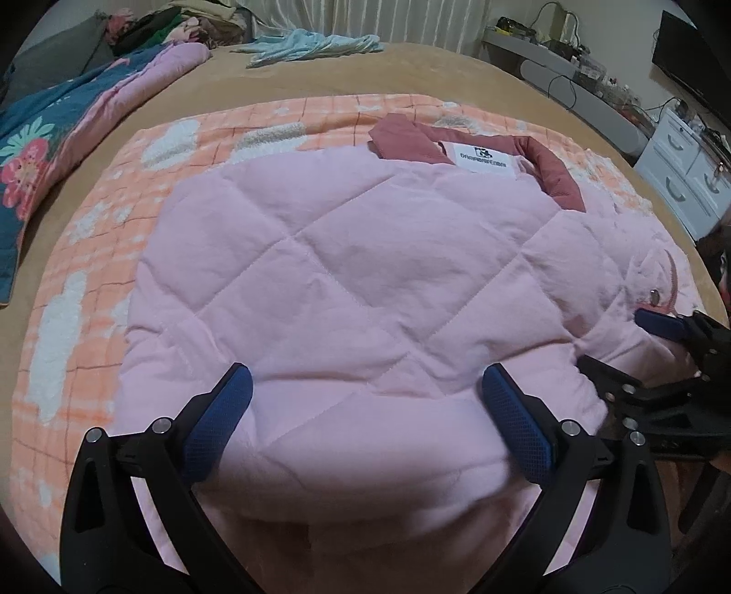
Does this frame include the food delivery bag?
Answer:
No
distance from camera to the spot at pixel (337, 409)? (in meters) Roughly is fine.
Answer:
0.09m
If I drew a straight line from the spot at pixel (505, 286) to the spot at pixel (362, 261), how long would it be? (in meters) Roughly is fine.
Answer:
0.07m
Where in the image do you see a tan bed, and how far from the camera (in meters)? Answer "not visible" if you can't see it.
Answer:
(411, 68), 0.56m
